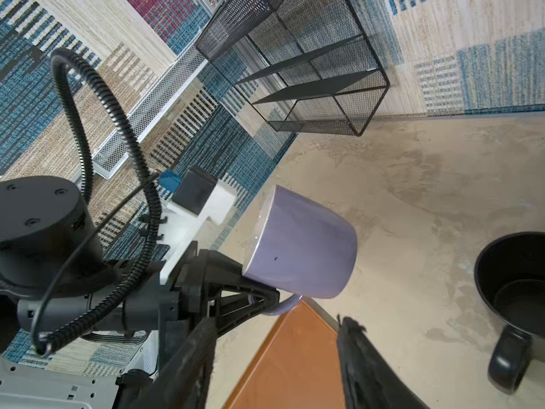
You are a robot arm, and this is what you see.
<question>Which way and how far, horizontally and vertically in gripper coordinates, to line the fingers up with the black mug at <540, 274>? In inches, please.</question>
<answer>right by 10.8 in and down by 3.2 in</answer>
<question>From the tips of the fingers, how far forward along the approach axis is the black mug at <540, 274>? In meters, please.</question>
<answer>0.115 m</answer>
